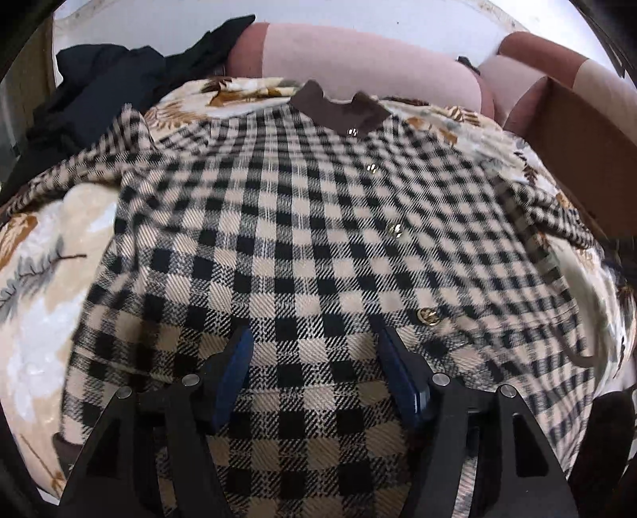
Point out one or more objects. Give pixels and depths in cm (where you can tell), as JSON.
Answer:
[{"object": "leaf-patterned plush blanket", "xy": [40, 287]}, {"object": "black-and-cream checked woollen coat", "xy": [302, 238], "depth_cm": 17.3}]

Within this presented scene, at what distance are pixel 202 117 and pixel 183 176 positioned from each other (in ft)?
0.735

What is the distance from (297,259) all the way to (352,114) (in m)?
0.292

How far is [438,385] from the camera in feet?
0.230

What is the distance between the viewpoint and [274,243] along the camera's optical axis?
0.539 ft

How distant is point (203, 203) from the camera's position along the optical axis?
16.2 centimetres

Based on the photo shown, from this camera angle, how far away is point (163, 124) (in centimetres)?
28.6

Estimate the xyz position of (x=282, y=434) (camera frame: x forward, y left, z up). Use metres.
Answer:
(0.093, 0.016, -0.077)

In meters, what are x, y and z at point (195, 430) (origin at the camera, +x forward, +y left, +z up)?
(0.051, 0.034, -0.045)

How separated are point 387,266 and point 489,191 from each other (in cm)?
20.6

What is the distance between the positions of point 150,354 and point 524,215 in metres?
0.362

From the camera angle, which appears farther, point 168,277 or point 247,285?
point 247,285

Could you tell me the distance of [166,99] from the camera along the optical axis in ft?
1.119

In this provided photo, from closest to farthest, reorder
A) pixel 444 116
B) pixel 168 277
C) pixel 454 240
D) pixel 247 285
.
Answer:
pixel 168 277 → pixel 247 285 → pixel 454 240 → pixel 444 116

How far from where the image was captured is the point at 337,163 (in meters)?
0.233

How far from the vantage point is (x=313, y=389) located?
108 mm

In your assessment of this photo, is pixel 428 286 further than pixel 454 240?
No

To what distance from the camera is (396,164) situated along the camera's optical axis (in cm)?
26.0
